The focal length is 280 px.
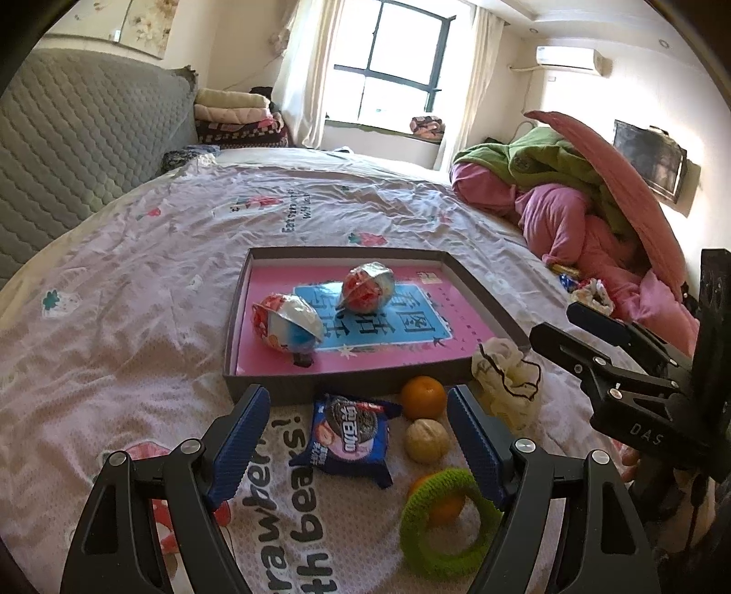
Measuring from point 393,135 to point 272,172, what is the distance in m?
2.336

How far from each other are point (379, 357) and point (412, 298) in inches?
4.84

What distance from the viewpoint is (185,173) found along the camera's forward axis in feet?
2.179

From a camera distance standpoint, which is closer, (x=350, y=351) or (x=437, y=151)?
(x=350, y=351)

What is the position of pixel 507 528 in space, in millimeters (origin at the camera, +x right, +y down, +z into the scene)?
(33, 48, 43)

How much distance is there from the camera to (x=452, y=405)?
109mm

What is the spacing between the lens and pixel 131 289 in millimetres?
272

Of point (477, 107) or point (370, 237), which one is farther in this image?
point (477, 107)

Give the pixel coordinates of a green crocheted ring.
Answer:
[450,521]

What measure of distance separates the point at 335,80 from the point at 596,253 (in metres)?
3.379

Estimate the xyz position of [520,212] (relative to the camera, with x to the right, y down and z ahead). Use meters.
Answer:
(0.522, -0.331, 0.778)

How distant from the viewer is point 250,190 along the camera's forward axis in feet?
2.047

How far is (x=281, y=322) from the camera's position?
0.746 feet

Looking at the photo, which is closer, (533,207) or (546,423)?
(546,423)

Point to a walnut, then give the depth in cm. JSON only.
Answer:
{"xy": [427, 441], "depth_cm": 18.2}

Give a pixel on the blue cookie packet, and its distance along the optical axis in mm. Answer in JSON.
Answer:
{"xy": [350, 437], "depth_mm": 178}

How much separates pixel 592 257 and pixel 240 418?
788mm

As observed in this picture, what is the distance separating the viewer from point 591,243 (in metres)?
0.538

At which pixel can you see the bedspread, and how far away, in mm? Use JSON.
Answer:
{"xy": [137, 283], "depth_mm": 283}

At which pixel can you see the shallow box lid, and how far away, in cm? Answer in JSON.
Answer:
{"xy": [484, 293], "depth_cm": 35.3}

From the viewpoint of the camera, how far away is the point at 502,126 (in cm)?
253.4

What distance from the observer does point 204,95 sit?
116.5 centimetres
